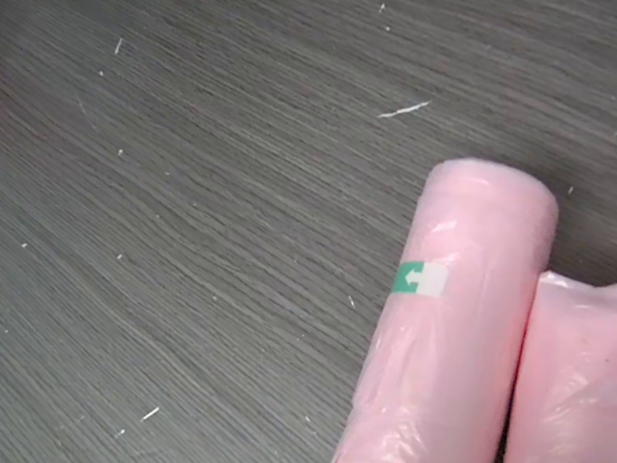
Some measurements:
Query: Point (x=603, y=66) further away than point (x=189, y=336)?
(A) No (B) Yes
Result: A
Query: Q: distance between point (x=356, y=309) and point (x=428, y=273)?
(A) 65 mm (B) 35 mm
Result: A
Query: How far does point (x=5, y=443) sit from point (x=196, y=425)?
(A) 114 mm (B) 59 mm (C) 219 mm
Result: A
